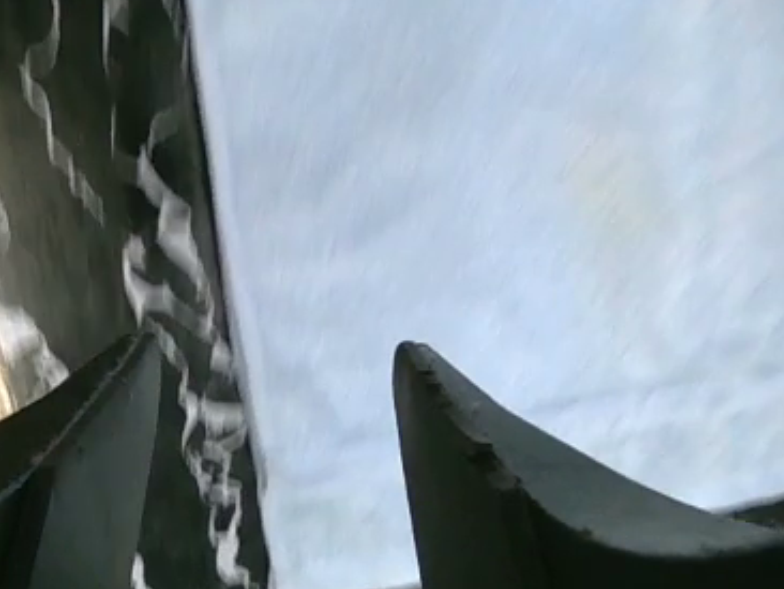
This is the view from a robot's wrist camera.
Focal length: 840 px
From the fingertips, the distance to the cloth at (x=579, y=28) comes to 7.0 inches.
